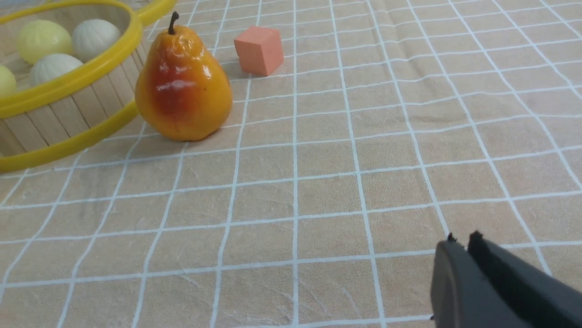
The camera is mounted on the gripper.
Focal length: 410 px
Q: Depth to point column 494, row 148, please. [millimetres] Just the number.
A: 315
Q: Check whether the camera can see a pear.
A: yes
